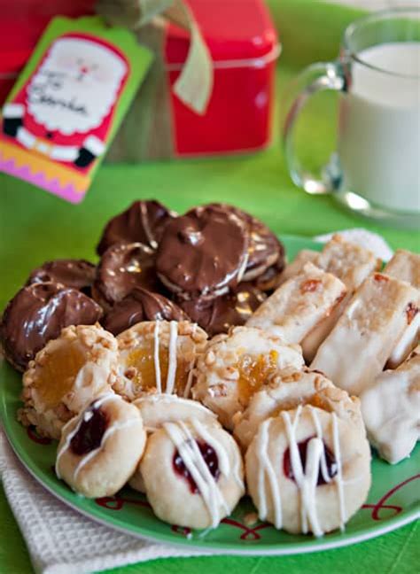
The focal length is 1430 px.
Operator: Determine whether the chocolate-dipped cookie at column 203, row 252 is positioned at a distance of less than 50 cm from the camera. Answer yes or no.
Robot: No
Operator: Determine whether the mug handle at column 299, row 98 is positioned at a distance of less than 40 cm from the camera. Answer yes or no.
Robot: No
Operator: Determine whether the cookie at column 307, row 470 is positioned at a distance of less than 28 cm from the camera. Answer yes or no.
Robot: No
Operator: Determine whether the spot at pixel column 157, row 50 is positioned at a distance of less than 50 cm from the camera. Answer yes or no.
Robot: No
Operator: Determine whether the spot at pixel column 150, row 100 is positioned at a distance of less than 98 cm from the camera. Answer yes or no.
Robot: Yes
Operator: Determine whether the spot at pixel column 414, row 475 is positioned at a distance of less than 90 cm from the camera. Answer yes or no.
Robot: Yes
